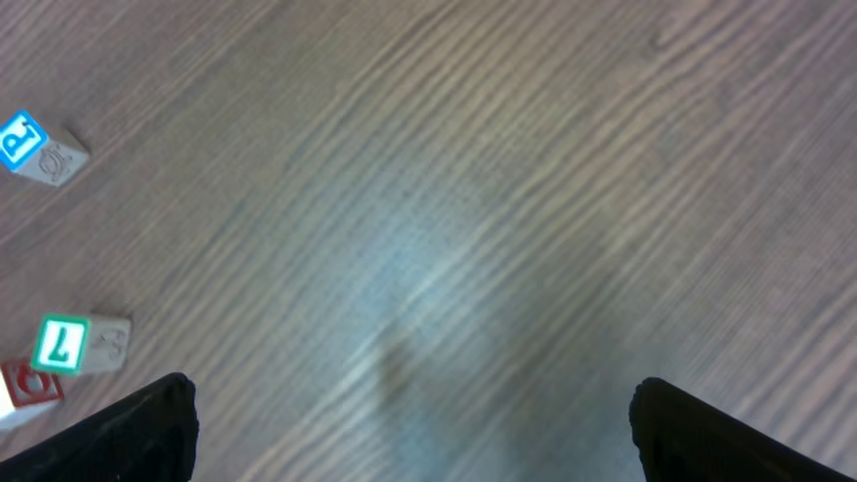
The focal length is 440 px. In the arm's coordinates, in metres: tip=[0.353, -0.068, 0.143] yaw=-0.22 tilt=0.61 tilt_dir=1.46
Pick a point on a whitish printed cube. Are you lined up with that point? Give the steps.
Whitish printed cube: at (43, 154)
Where the gripper would land, going straight down: (446, 349)
Offset right in the picture ≈ -0.245 m
Offset up in the picture ≈ 0.114 m
Picture right, in the arm's axes = (cos(yaw), sin(yaw)) = (cos(-0.22), sin(-0.22)) = (0.976, -0.218)
Picture up, in the arm's axes = (-sin(yaw), cos(yaw)) = (0.218, 0.976)
Move = offset right × picture right + offset up × picture up = -0.245 × (0.976, -0.218) + 0.114 × (0.218, 0.976) = (-0.214, 0.165) m
Goal = tip + move = (0.353, -0.068) + (-0.214, 0.165) = (0.139, 0.097) m
Length of the move = √((-0.214)² + 0.165²) = 0.270 m
Lined up (within 0.02 m)? 0.270 ≥ 0.02, so no
